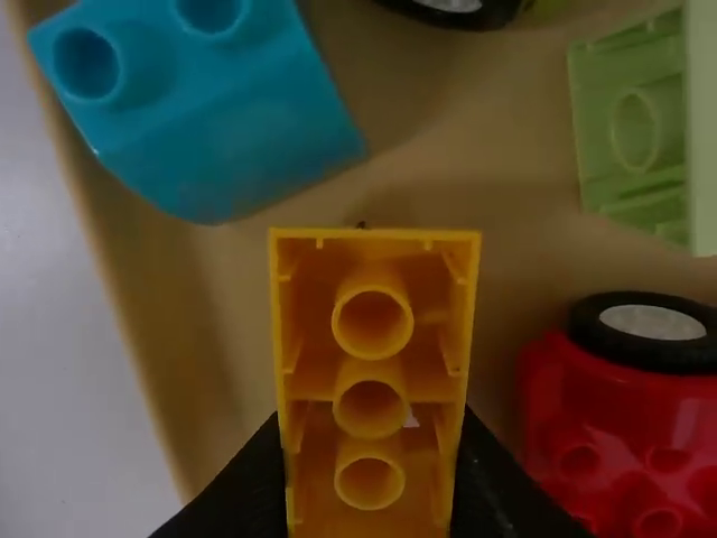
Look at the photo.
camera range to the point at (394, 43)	3.2 in.
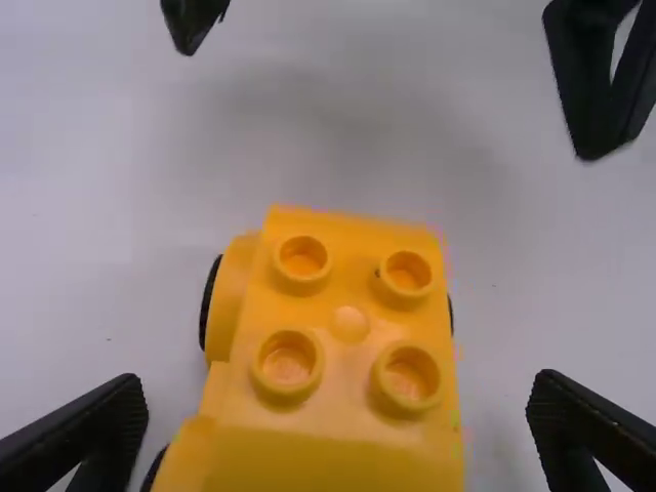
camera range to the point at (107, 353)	4.3 in.
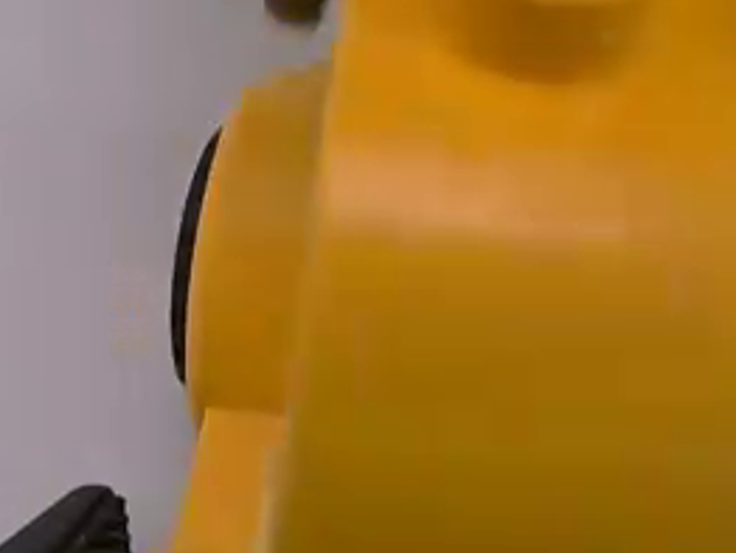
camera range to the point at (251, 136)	3.7 in.
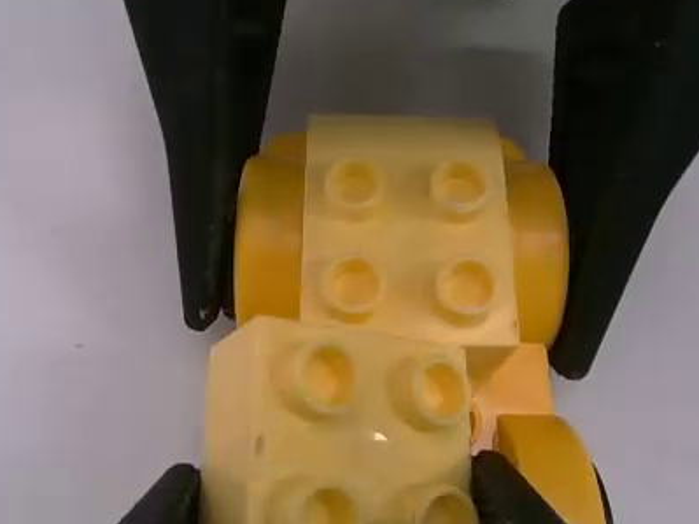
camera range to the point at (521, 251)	4.3 in.
